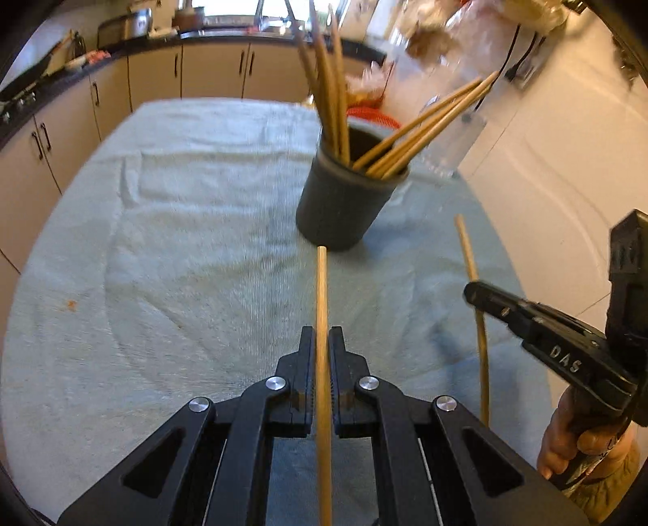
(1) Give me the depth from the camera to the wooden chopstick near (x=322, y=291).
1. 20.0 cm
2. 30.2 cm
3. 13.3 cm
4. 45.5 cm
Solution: 3
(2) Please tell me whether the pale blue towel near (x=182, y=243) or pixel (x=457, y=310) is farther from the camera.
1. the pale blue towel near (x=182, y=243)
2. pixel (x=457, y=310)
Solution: 2
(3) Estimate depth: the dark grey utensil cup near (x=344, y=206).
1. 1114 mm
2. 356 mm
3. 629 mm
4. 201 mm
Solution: 4
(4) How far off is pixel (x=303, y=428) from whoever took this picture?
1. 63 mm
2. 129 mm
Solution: 1
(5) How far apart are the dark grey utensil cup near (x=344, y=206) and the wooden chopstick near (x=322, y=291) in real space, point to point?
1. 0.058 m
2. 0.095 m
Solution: 2
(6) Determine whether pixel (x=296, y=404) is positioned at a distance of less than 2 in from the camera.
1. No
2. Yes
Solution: 1
